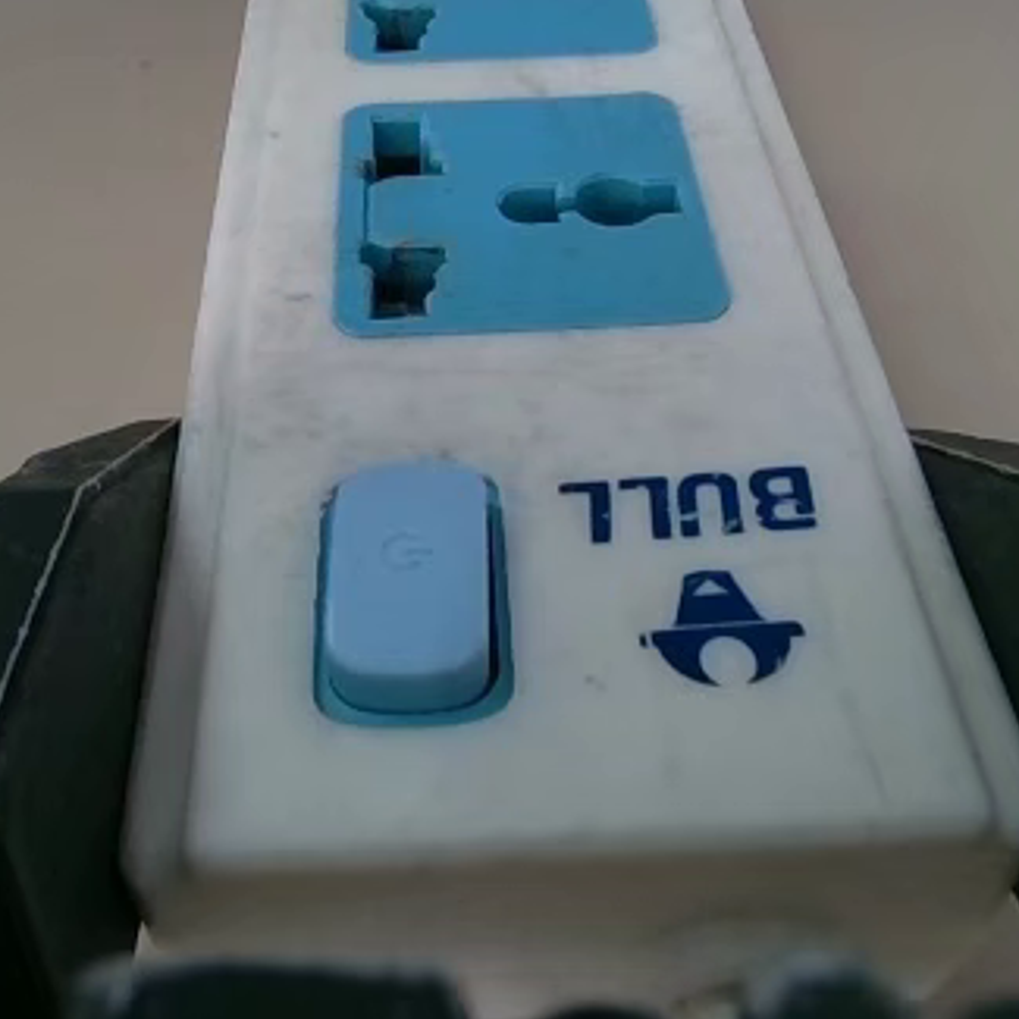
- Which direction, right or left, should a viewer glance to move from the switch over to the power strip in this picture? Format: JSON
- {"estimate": "right"}
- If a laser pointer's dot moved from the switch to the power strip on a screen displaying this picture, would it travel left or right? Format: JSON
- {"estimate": "right"}
